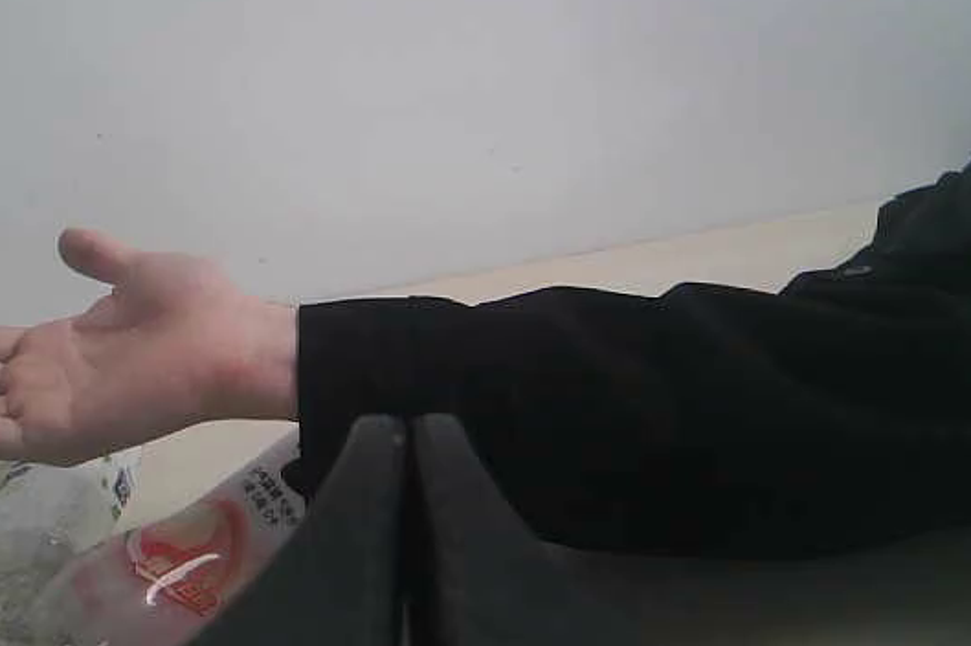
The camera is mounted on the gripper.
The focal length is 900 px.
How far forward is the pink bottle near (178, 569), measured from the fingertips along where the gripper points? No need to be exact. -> 18 centimetres.
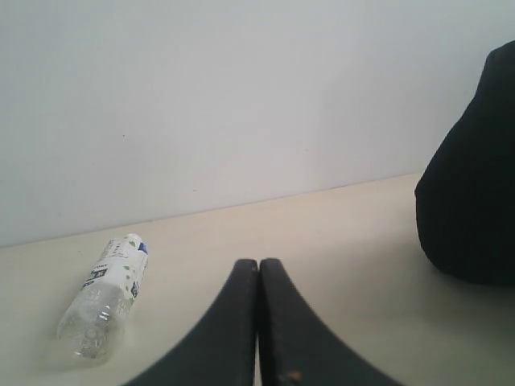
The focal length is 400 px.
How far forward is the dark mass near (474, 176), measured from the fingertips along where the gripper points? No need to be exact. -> 21 centimetres.
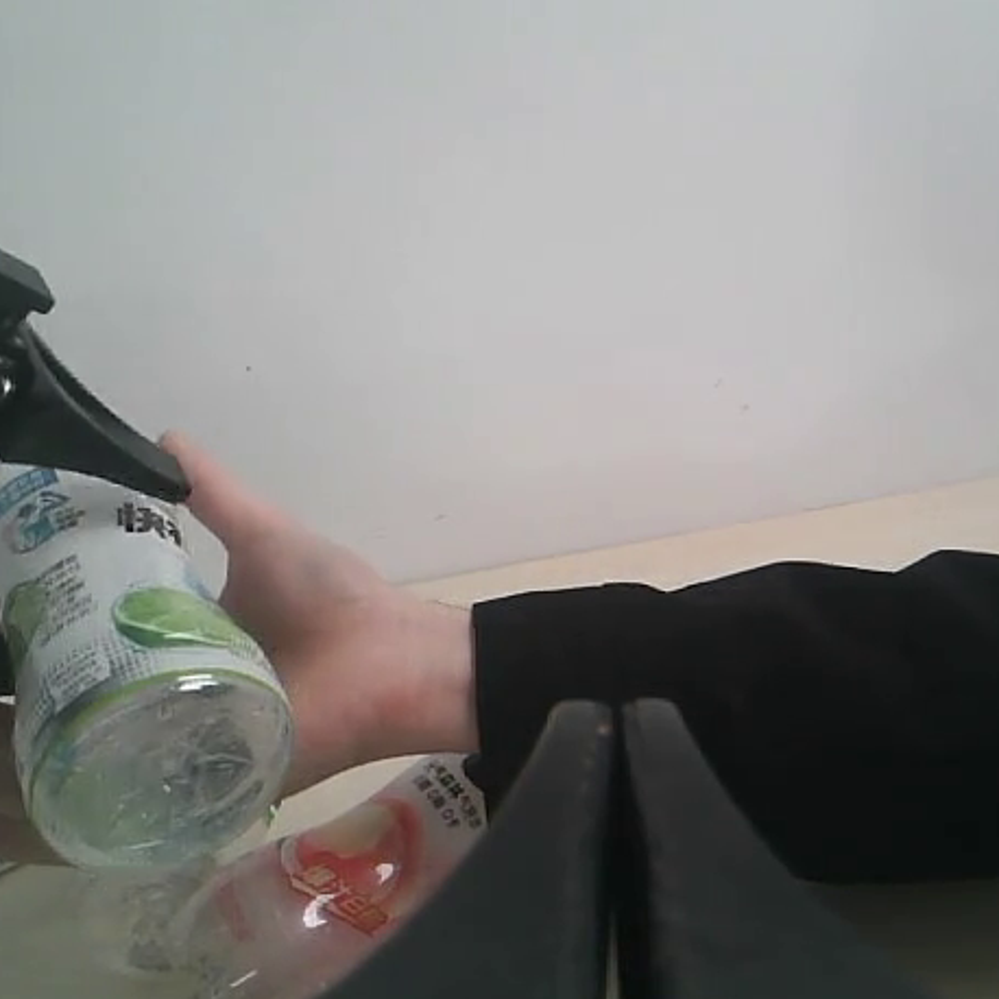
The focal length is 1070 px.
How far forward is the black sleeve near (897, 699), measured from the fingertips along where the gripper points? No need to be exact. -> 17 centimetres.
